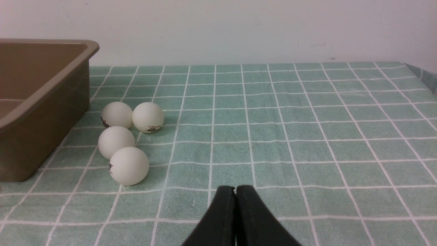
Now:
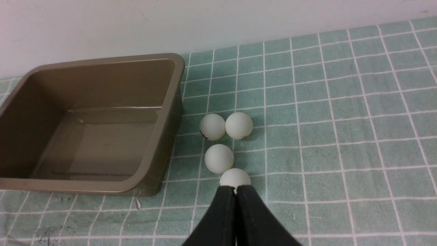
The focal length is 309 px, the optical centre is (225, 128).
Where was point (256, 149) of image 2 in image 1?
[164, 143]
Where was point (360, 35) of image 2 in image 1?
[278, 68]
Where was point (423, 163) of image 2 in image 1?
[332, 159]
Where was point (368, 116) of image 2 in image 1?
[281, 122]
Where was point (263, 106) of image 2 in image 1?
[179, 110]
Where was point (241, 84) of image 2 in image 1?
[160, 92]
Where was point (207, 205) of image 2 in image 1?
[89, 192]
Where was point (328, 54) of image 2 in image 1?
[249, 78]
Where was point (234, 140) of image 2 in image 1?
[140, 133]
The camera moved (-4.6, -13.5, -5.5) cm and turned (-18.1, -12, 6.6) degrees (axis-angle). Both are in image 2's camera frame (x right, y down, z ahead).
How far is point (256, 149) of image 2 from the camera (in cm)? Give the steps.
Same point in image 1: (164, 143)
Lens distortion: small
Without the rotation = (164, 143) rotated by (18.1, 12, -6.6) degrees = (225, 47)
Disparity in y = 47 - 149 = -102 px
Pixels from centre = 47 - 128 = -81 px
Depth = (focal length × move down - pixels from centre × move ahead) / disparity = (309 × (-13.5) - (-81) × (-5.5)) / (-102) = (-4171.5 - 445.5) / (-102) = -4617 / (-102) = 45.3 cm
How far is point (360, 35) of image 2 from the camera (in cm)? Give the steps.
Same point in image 1: (278, 68)
Lens distortion: small
Without the rotation = (278, 68) rotated by (18.1, 12, -6.6) degrees = (345, -63)
Disparity in y = -63 - 35 = -98 px
Pixels from centre = -63 - 128 = -191 px
Depth = (focal length × move down - pixels from centre × move ahead) / disparity = (309 × (-13.5) - (-191) × (-5.5)) / (-98) = (-4171.5 - 1050.5) / (-98) = -5222 / (-98) = 53.3 cm
